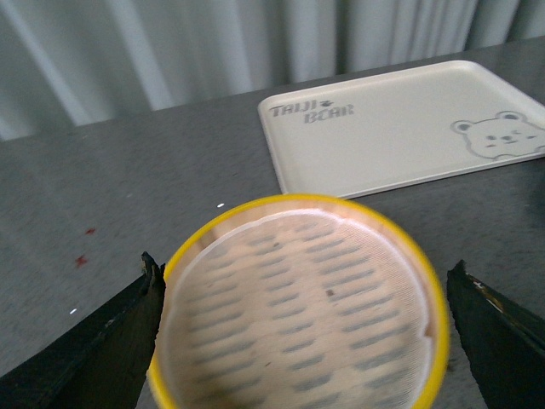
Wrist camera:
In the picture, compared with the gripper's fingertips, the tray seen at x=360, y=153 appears higher.
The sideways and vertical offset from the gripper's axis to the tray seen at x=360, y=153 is 11 centimeters right and 10 centimeters down.
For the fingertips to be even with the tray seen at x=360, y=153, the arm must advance 36 centimeters.
